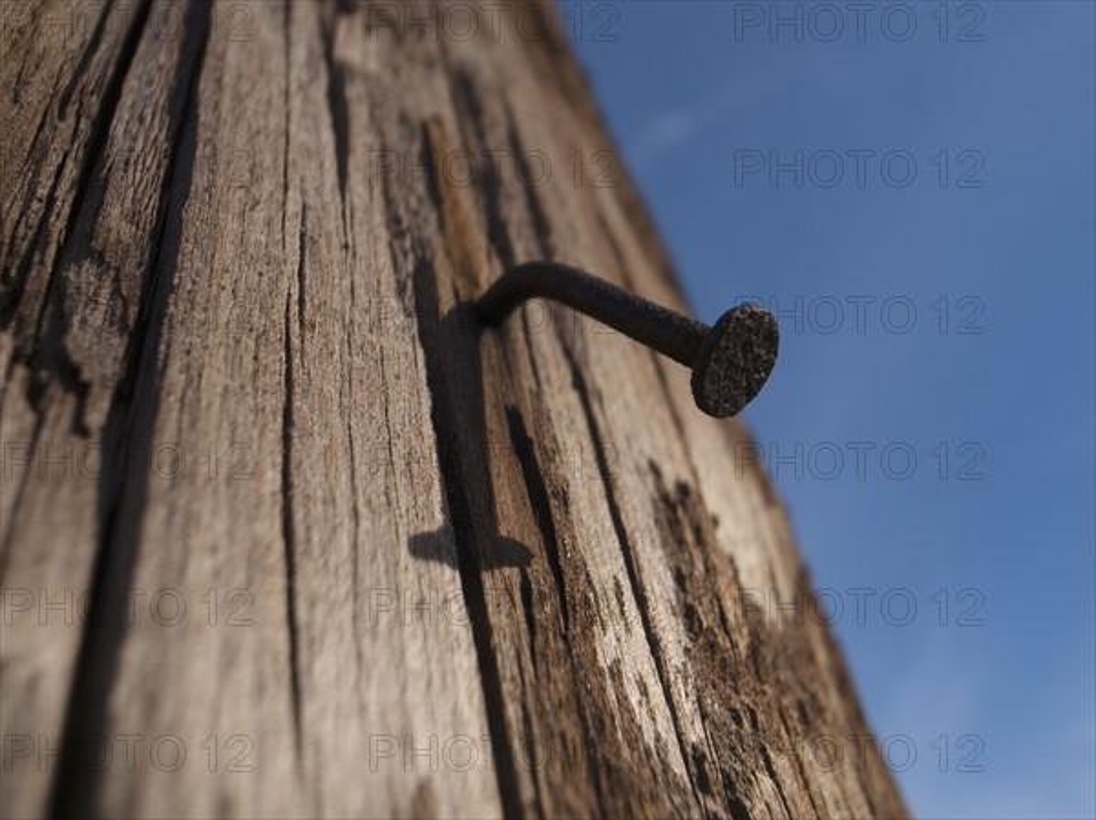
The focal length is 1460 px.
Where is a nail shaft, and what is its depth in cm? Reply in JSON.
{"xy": [596, 305], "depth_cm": 12.9}
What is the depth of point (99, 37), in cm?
13.4
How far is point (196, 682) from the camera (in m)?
0.097
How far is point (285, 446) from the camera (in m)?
0.110
